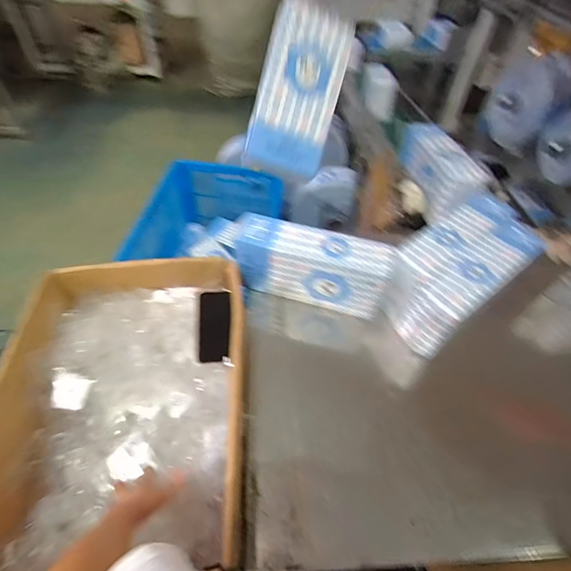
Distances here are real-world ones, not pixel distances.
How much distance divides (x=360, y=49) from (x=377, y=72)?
578 millimetres

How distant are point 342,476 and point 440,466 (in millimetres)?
179

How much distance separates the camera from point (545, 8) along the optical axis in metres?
1.37

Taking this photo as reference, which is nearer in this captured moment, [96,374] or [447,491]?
[447,491]

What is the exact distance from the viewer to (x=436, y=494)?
564 mm

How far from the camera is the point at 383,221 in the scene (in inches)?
38.59

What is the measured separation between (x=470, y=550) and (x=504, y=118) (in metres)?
1.93

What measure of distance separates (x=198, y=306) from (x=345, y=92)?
143.9 centimetres

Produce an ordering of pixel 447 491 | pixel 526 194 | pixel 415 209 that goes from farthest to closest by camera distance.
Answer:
pixel 526 194 > pixel 415 209 > pixel 447 491

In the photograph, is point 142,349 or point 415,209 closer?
point 142,349

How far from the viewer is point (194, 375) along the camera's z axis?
681 millimetres

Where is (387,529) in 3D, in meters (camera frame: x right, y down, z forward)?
(0.158, 0.377, 0.534)

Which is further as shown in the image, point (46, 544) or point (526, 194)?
point (526, 194)

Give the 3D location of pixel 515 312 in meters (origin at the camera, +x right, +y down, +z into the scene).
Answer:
(0.623, 0.074, 0.934)

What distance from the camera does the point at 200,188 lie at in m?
1.83

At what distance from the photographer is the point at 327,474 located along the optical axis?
1.894 feet

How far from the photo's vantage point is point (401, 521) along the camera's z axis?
1.763 ft

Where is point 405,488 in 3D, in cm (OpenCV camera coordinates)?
(19.7, 33.2, 56.7)

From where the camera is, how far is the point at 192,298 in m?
0.74

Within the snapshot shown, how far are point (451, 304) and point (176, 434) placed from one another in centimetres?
57.3

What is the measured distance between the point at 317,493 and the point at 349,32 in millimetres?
870

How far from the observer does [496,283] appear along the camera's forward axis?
2.162 feet

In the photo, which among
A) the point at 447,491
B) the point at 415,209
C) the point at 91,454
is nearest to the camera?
the point at 447,491
